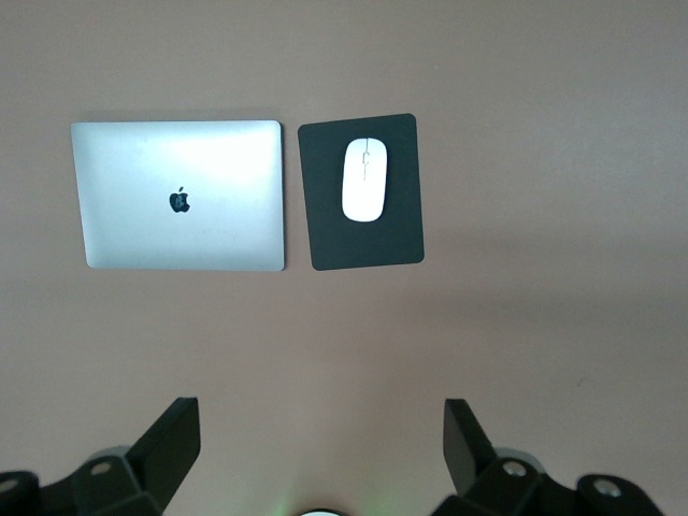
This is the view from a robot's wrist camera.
### Give me the depth of the white mouse at x=363, y=180. I need it in mm. Answer in JSON.
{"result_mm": 576}

### Is the point at x=570, y=33 farther from the camera than the point at x=318, y=455? Answer in JSON.
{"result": false}

### I want the one farther from the camera, the point at x=34, y=484 or the point at x=5, y=140. Answer in JSON.
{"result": "point at x=5, y=140"}

### How far is it from the white mouse at x=363, y=180 over to the closed silver laptop at x=177, y=194? I need it in mm. Answer in JSON.
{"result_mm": 268}

### How much distance separates the camera from the closed silver laptop at x=177, y=194? I need it in mm. Answer in JSON.
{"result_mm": 598}

### how far the point at x=641, y=86 from the point at x=669, y=253
I need it in mm. Answer in JSON.
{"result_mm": 233}

### What's the distance to the point at x=669, y=253 from the camera position? I need it in mm. Answer in JSON.
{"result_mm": 586}

